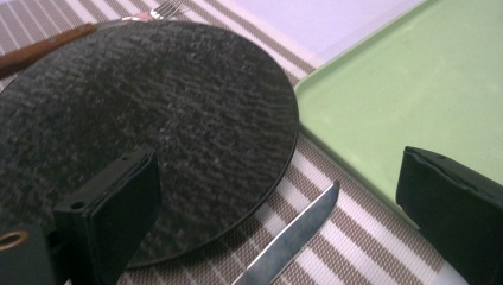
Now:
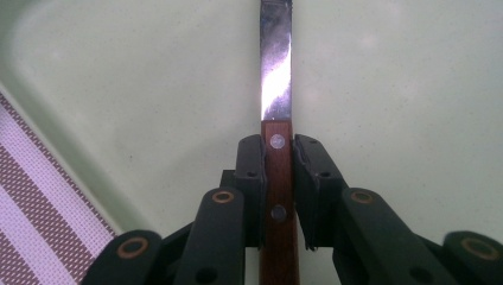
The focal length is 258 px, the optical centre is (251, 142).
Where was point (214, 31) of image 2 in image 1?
[421, 112]
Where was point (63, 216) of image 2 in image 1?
[359, 225]
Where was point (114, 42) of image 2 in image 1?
[360, 113]
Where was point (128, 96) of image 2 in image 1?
[381, 147]
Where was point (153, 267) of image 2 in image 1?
on the gripper
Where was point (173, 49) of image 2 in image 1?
[400, 120]
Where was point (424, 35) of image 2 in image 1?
out of view
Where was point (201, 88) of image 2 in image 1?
[427, 145]
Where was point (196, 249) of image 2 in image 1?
on the gripper
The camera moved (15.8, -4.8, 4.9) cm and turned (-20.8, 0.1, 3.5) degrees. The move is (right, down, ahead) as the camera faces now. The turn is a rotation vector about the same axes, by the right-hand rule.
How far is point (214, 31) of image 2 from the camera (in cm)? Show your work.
In image 1: (421, 112)
Lens distortion: small
Corrected for the turn = (421, 112) rotated by (20.8, -0.1, -3.5) degrees = (437, -4)
Parallax in x = 437 − 214 = 223 px
Pixels from centre = 437 − 251 = 186 px
Depth = (focal length × move right − pixels from centre × move ahead) / parallax = (258 × 15.8 − 186 × 4.9) / 223 = (4076.4 − 911.4) / 223 = 3165 / 223 = 14.2 cm
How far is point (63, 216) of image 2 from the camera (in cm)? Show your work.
In image 1: (359, 225)
Lens distortion: small
Corrected for the turn = (359, 225) rotated by (20.8, -0.1, -3.5) degrees = (356, 122)
Parallax in x = 356 − 63 = 293 px
Pixels from centre = 356 − 251 = 105 px
Depth = (focal length × move right − pixels from centre × move ahead) / parallax = (258 × 15.8 − 105 × 4.9) / 293 = (4076.4 − 514.5) / 293 = 3561.9 / 293 = 12.2 cm
